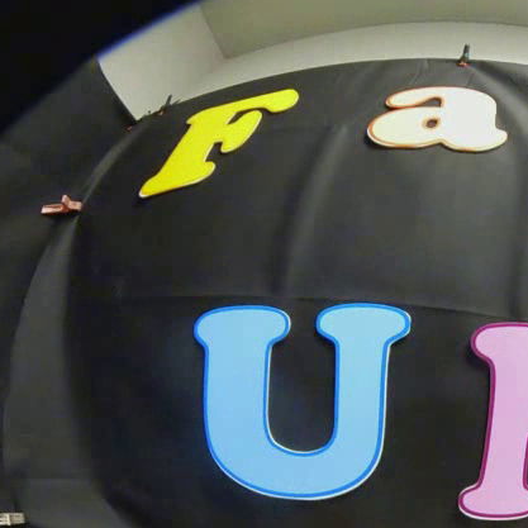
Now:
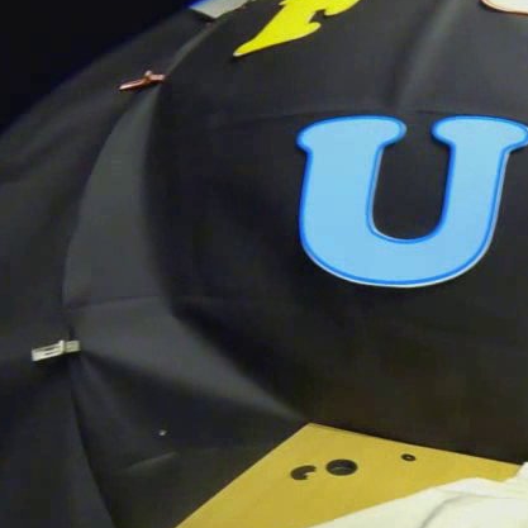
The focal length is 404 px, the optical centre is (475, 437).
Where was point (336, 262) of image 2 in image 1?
[244, 475]
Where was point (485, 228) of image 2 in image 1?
[376, 437]
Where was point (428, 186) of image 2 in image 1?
[319, 389]
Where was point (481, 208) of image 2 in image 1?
[370, 415]
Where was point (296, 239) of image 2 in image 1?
[205, 447]
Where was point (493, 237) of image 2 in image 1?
[384, 445]
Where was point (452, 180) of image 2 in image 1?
[339, 384]
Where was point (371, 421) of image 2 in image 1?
out of view
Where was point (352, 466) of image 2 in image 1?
out of view
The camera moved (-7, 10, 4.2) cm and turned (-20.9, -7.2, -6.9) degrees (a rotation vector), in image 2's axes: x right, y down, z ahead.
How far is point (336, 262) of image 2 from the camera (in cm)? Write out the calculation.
In image 1: (244, 475)
Lens distortion: too large to triangulate
Estimated depth ~ 51.3 cm
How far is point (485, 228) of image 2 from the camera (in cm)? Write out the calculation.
In image 1: (376, 437)
Lens distortion: too large to triangulate
Estimated depth ~ 47.8 cm
